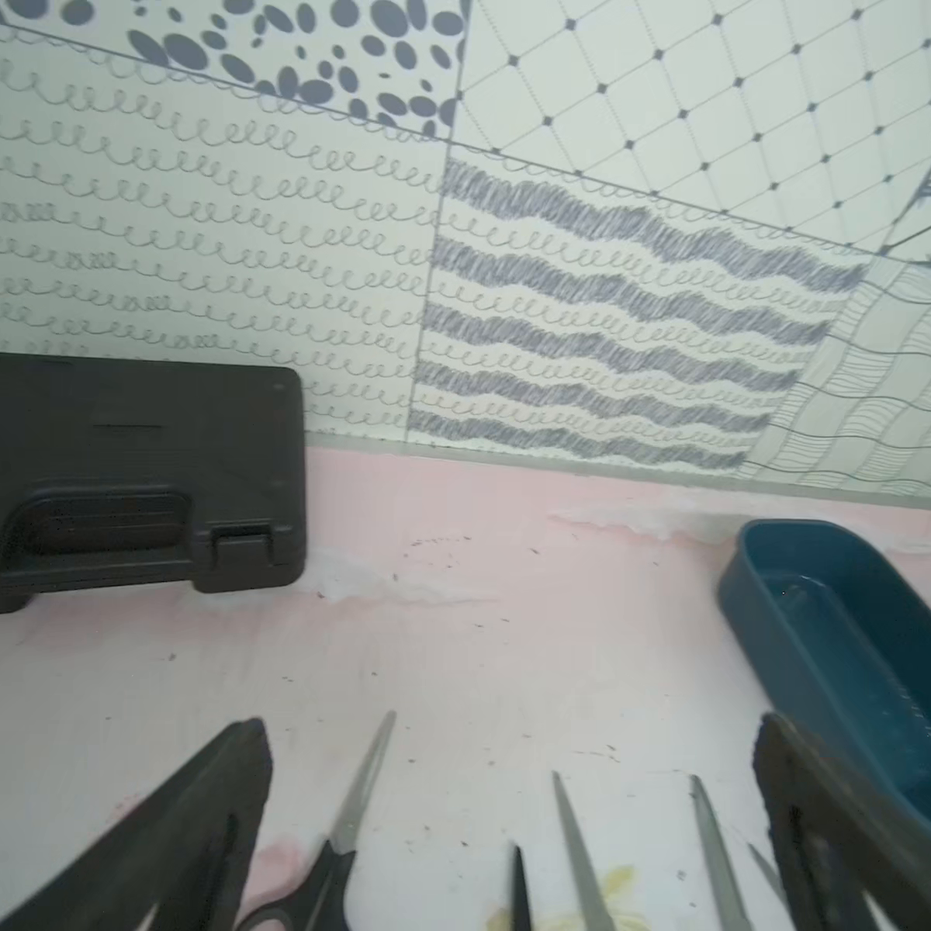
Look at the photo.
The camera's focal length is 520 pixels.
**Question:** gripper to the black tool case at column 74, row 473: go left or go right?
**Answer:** left

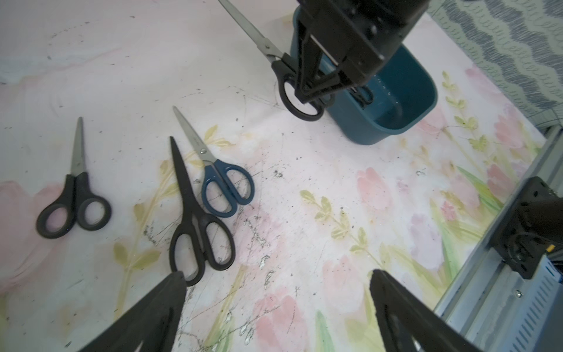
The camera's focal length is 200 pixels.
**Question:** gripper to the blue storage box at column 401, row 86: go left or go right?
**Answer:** right

